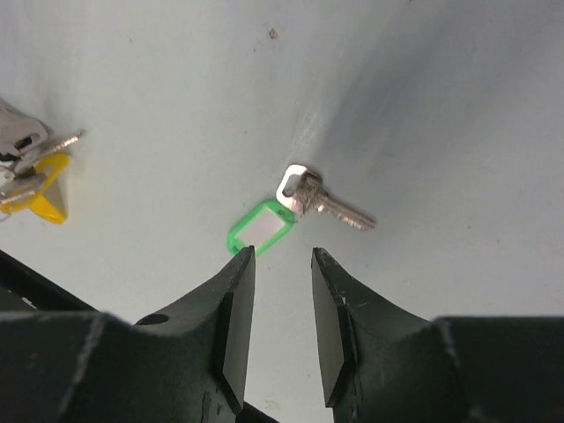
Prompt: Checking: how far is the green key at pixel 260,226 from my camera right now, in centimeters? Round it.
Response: Depth: 20 centimeters.

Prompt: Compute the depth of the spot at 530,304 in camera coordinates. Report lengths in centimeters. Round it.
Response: Roughly 17 centimeters from the viewpoint.

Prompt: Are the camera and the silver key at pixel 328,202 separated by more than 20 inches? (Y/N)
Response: N

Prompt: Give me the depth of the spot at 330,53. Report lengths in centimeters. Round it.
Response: Maybe 15 centimeters.

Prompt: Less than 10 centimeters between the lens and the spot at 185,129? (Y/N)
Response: N

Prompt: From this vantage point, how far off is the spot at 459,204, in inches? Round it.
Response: Close to 6 inches.

